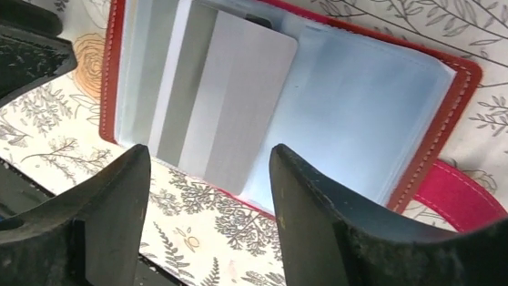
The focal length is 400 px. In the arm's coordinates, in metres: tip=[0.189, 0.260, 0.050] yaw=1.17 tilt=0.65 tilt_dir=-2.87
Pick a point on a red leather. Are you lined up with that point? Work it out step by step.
Red leather: pixel (450, 191)
Where the gripper would land if lowered vertically: (243, 118)
Offset right in the image ~ 0.087 m
Offset up in the image ~ -0.020 m
Image right, in the arm's axes = (cos(yaw), sin(yaw)) = (cos(1.17), sin(1.17)) = (0.390, 0.921)
Image up, in the arm's axes = (-sin(yaw), cos(yaw)) = (-0.921, 0.390)
Move = offset right * image right + offset up * image up = 0.087 * (0.390, 0.921) + (-0.020) * (-0.921, 0.390) = (0.052, 0.072) m
Goal = tip + move = (0.189, 0.260) + (0.052, 0.072) = (0.241, 0.332) m
Length of the move = sqrt(0.052**2 + 0.072**2) = 0.089 m
Lined up (within 0.02 m)? 0.089 >= 0.02, so no
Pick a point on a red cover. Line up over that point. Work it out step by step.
Red cover: pixel (466, 68)
Where the gripper would land if lowered vertically: (243, 118)
Offset right in the image ~ 0.083 m
Offset up in the image ~ 0.031 m
Image right, in the arm's axes = (cos(yaw), sin(yaw)) = (cos(1.17), sin(1.17)) = (0.390, 0.921)
Image up, in the arm's axes = (-sin(yaw), cos(yaw)) = (-0.921, 0.390)
Move = offset right * image right + offset up * image up = 0.083 * (0.390, 0.921) + 0.031 * (-0.921, 0.390) = (0.004, 0.089) m
Goal = tip + move = (0.189, 0.260) + (0.004, 0.089) = (0.193, 0.349) m
Length of the move = sqrt(0.004**2 + 0.089**2) = 0.089 m
Lined up before moving (within 0.02 m)? 0.089 >= 0.02, so no
